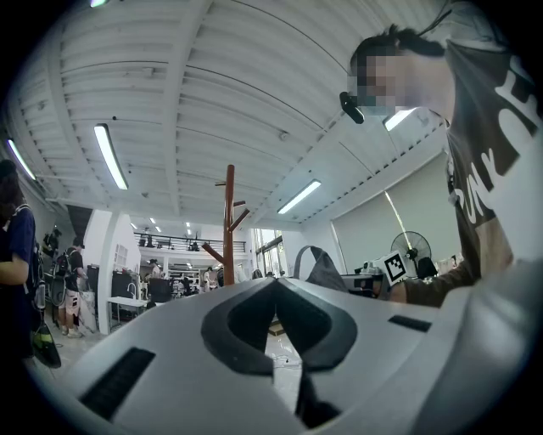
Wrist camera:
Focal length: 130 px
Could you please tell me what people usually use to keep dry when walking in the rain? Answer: An umbrella or a raincoat
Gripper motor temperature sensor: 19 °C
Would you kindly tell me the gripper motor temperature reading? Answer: 19 °C
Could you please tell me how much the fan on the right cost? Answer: Sorry, the photo can't show its price.
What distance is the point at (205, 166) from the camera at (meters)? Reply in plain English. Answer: Somewhere near 1.81 meters.
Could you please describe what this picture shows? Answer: A fisheye view from a gripper shows a large, bright indoor workspace with a white ceiling and long lights, a brown stand with pegs, a person leaning in on the right and other people in the background.
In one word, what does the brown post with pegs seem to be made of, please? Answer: Wood
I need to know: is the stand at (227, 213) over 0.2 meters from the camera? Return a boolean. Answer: true
